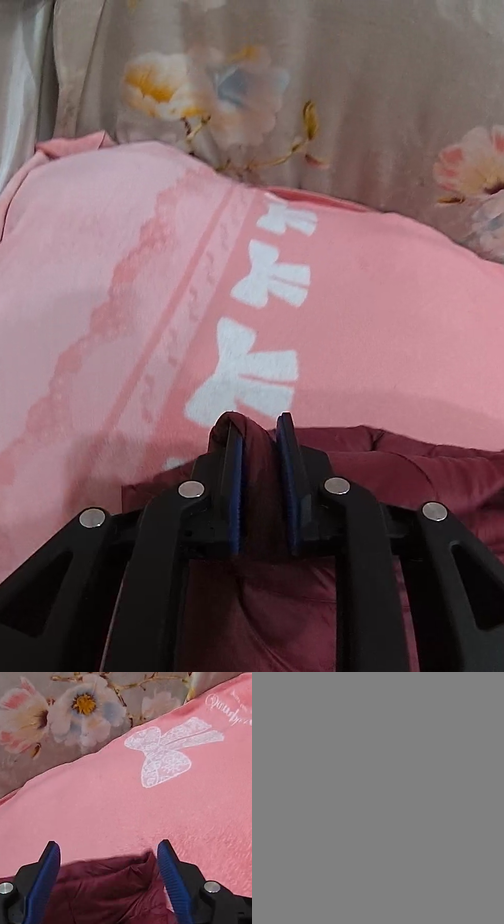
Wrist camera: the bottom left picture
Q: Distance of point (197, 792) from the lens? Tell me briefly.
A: Somewhere near 343 mm.
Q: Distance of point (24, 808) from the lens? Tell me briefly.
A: Somewhere near 545 mm.
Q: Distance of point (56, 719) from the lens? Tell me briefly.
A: Somewhere near 554 mm.
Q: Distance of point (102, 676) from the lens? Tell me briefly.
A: Somewhere near 519 mm.
